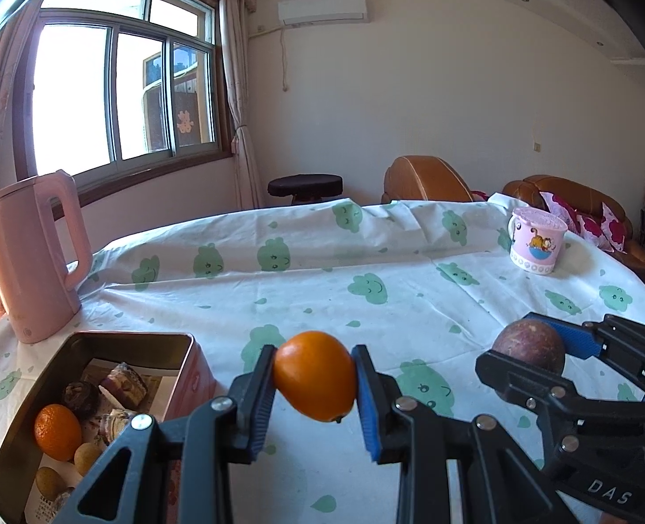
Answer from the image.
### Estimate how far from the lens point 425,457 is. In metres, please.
0.052 m

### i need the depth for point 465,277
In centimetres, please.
32.1 cm

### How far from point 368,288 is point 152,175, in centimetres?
145.5 cm

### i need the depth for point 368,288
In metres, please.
0.308 m

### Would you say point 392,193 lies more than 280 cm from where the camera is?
no

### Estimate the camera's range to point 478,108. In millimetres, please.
1903 mm

